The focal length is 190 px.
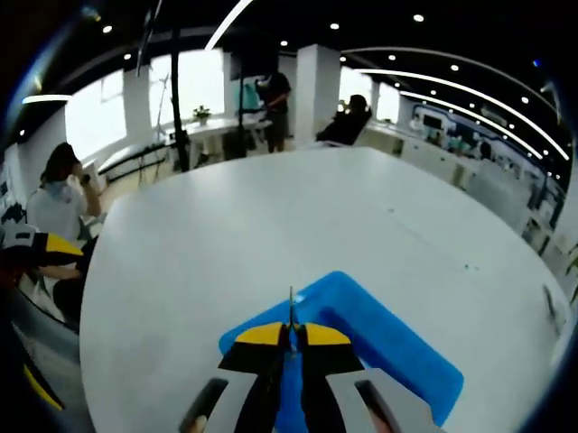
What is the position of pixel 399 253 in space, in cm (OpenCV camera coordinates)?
(17.3, 3.8, 27.0)

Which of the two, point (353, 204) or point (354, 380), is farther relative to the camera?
point (353, 204)

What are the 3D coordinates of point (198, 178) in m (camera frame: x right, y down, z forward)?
(-0.264, -0.146, 0.484)

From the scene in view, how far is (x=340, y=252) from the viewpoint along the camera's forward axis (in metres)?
0.27

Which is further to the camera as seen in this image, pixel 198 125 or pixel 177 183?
pixel 198 125

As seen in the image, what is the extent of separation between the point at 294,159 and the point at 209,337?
1.931 ft

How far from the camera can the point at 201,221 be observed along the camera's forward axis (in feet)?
1.04

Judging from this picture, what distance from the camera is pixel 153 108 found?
2.51 meters

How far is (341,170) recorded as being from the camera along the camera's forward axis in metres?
0.55

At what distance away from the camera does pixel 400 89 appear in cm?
392.3

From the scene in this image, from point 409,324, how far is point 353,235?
0.548 feet

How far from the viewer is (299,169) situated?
54.0cm

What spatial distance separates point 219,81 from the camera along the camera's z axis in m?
2.93

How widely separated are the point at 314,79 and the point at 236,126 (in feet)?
7.89

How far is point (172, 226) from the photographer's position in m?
0.30

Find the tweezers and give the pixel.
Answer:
[292, 302]

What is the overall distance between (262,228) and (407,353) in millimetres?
264

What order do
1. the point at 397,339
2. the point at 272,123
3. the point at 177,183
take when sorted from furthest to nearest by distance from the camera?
the point at 272,123, the point at 177,183, the point at 397,339
